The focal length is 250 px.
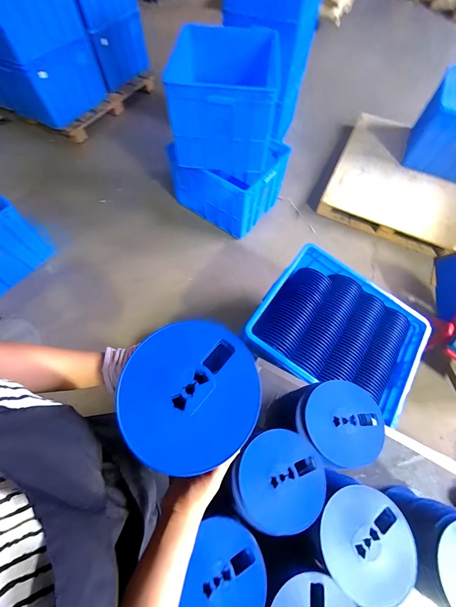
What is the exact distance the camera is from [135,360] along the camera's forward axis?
333 mm

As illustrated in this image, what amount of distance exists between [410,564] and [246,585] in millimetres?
302

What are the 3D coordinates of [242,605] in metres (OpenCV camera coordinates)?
(0.024, 0.517, 0.455)

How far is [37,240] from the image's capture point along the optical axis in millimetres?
1422

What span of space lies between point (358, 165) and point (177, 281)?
1.463 metres

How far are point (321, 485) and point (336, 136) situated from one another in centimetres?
230.7

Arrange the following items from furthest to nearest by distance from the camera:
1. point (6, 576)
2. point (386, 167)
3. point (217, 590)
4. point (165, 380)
point (386, 167)
point (217, 590)
point (165, 380)
point (6, 576)

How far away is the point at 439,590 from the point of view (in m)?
0.489

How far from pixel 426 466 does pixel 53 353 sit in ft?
3.284

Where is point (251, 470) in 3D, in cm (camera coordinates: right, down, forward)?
(4.9, 34.8, 54.5)

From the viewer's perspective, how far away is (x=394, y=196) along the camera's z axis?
1.678m

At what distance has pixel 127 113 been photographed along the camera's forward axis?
83.50 inches

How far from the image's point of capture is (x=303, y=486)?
531mm

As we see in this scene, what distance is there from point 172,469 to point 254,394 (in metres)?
0.124

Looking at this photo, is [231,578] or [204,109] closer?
[231,578]

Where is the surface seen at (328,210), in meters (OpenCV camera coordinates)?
(0.661, -0.621, 1.657)

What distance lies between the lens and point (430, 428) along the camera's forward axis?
1268 mm

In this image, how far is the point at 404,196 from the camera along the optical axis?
1.684m

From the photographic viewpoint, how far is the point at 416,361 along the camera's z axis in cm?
96.2

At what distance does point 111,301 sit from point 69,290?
25.5 cm

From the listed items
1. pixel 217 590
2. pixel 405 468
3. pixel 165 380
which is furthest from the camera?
pixel 405 468

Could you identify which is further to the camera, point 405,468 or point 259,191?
point 259,191

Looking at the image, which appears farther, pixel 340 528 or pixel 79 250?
pixel 79 250
